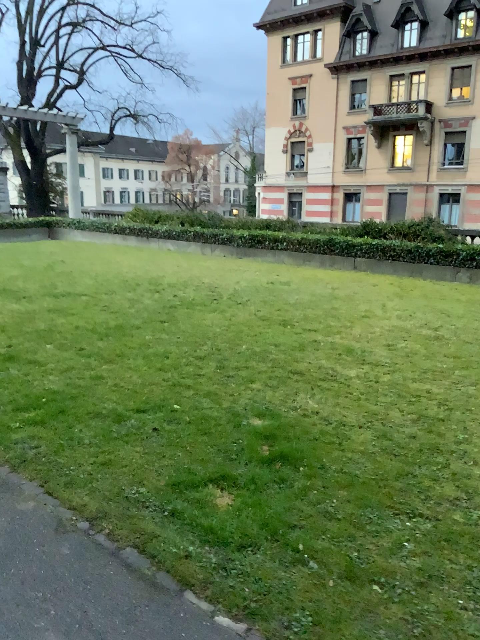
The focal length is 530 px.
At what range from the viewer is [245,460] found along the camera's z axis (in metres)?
3.07

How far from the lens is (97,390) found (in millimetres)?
4160

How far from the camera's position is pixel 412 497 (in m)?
2.69

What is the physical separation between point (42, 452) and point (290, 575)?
1.75 m

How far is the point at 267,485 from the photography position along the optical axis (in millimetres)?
2805

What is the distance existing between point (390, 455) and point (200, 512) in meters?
1.22

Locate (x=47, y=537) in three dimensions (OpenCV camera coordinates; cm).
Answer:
(-86, 101, 240)

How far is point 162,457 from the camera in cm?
312

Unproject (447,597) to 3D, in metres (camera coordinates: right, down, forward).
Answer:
(0.78, 1.07, 2.00)

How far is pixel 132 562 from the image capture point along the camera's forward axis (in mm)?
2234

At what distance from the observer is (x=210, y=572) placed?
2168 mm

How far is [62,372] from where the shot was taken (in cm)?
453

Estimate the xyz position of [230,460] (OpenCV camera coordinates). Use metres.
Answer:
(-0.05, 0.85, 3.08)

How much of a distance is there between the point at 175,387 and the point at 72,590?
2.23m

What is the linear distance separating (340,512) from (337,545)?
0.81 ft

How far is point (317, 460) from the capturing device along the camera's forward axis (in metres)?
3.07

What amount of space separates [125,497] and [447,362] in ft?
10.9
